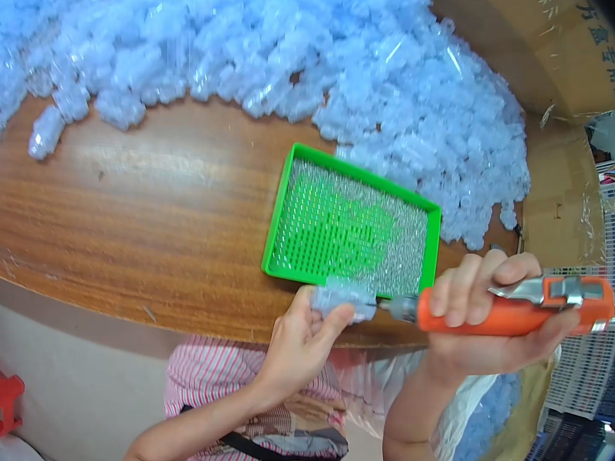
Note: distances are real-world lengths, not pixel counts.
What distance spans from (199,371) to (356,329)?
239mm

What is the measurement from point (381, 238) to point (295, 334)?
17.9 centimetres

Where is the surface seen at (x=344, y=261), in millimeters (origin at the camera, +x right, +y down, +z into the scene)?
(47, 39, 321)

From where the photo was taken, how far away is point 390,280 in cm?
34.2

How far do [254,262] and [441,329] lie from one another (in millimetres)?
209

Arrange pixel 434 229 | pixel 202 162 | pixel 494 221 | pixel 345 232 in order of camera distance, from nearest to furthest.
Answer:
pixel 202 162, pixel 345 232, pixel 434 229, pixel 494 221

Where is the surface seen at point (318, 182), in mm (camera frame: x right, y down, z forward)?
(14, -59, 319)

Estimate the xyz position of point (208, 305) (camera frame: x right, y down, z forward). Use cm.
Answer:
(-10.9, 8.3, 26.6)

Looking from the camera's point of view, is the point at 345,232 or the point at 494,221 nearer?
the point at 345,232

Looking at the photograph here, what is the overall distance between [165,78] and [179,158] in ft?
0.36

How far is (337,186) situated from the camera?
32.9 centimetres

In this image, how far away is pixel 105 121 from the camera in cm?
23.1

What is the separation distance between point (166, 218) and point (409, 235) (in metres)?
0.32

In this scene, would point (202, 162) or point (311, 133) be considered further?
point (311, 133)

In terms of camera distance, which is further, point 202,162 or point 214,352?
point 214,352

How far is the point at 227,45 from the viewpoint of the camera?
249mm

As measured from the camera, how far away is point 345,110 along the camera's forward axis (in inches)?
13.26

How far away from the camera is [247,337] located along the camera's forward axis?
27.9 cm

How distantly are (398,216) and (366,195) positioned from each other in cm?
5.9

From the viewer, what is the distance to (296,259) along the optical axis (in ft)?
0.98

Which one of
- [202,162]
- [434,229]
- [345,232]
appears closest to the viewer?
[202,162]

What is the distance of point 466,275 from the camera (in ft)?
0.50

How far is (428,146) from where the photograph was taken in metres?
0.34
